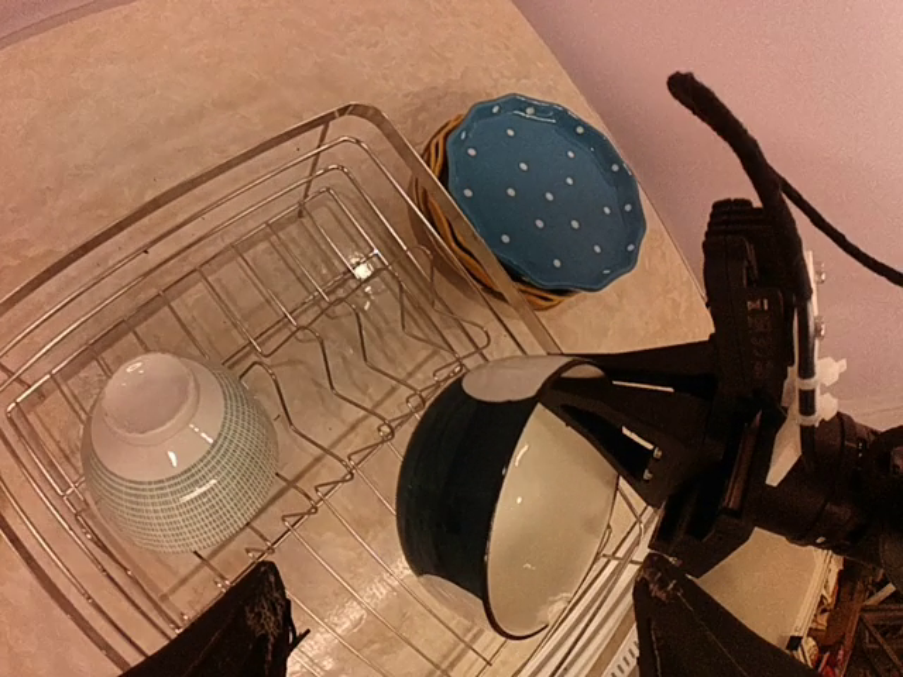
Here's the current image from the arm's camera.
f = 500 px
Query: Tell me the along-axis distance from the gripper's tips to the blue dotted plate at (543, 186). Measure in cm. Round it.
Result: 37 centimetres
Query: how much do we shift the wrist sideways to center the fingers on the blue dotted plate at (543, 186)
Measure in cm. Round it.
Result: Right 8 centimetres
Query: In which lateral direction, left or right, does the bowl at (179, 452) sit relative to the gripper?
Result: Left
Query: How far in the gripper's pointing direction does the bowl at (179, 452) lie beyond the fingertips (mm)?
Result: 89 millimetres
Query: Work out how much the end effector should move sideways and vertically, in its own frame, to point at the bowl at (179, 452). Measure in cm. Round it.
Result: Left 12 centimetres and down 4 centimetres
